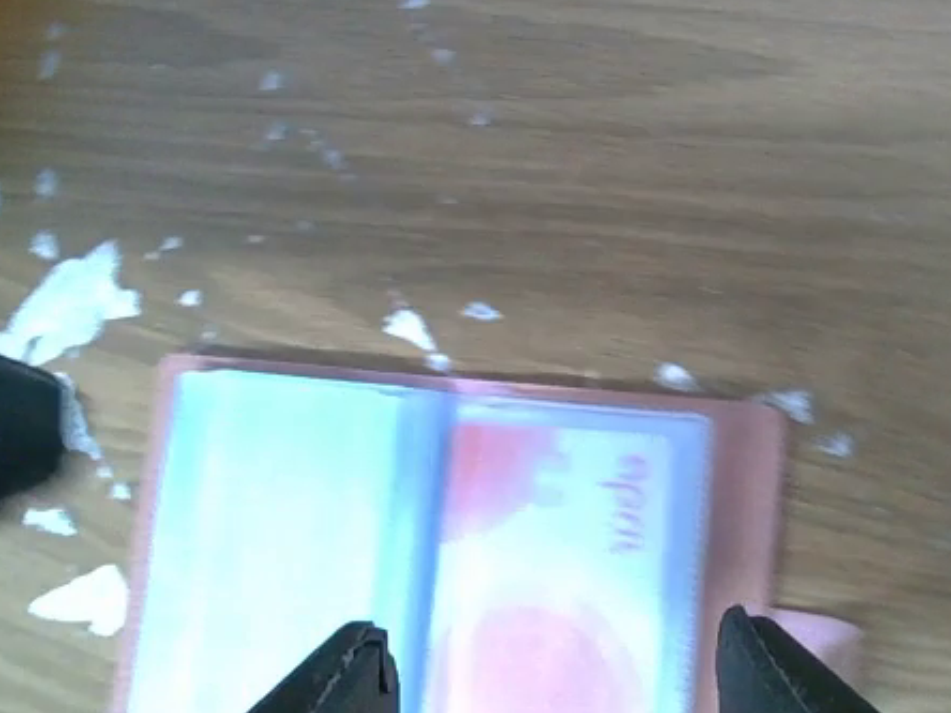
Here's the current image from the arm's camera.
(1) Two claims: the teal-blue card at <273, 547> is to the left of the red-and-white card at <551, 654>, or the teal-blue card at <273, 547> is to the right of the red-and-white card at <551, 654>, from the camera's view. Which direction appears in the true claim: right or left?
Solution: Left.
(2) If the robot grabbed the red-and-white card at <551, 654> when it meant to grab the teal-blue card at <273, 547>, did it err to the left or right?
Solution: Right.
